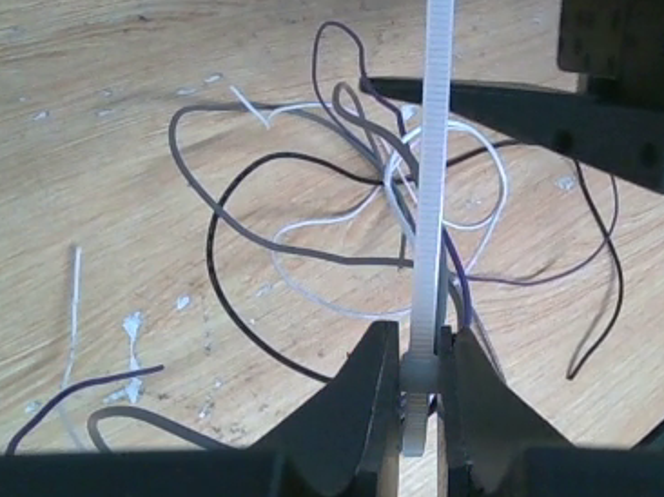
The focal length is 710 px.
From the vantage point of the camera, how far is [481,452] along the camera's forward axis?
0.255 feet

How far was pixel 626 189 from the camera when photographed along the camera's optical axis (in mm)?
454

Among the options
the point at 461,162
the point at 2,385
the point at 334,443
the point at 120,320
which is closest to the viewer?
the point at 334,443

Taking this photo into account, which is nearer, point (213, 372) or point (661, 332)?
point (213, 372)

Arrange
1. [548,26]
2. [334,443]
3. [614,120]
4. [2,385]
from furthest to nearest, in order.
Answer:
[548,26] → [2,385] → [614,120] → [334,443]

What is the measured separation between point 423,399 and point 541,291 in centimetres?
30.8

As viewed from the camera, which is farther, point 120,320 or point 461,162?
point 461,162

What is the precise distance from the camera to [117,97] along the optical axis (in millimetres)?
343

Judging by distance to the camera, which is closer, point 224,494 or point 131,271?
point 224,494

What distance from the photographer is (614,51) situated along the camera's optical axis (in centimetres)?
23.1

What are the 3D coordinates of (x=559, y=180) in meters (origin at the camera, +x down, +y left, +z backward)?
(-0.043, -0.143, -0.434)

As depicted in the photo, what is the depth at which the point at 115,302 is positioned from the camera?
33.0 cm

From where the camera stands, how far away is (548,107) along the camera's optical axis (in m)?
0.223

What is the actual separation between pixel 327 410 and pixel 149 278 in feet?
0.838

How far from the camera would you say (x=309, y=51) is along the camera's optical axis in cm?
38.3

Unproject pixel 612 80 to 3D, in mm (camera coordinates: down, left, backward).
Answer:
(-59, -99, -242)

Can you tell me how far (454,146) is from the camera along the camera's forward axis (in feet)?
1.339

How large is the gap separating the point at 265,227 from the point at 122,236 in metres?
0.067

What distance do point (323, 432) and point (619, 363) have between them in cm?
39.4

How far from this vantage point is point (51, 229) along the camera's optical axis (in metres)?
0.325

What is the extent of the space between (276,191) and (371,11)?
4.74 inches

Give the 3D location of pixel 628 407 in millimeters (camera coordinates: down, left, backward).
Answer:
(101, -188, -430)

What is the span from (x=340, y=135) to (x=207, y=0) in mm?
93
